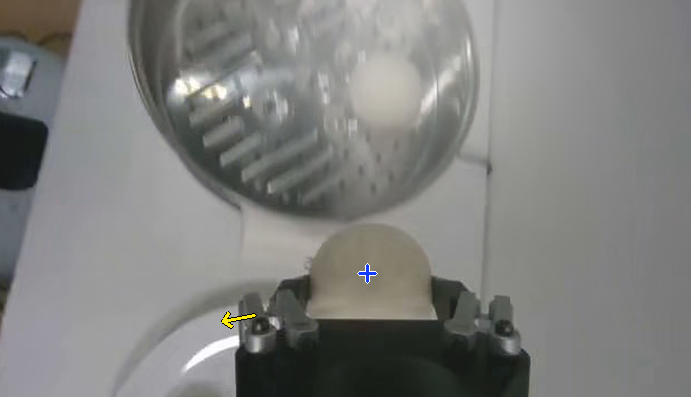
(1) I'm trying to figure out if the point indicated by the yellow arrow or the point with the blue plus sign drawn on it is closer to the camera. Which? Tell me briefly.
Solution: It's the point with the blue plus sign drawn on it.
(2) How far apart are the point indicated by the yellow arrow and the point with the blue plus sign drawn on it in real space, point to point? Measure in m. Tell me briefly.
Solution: Around 0.329 m, point to point.
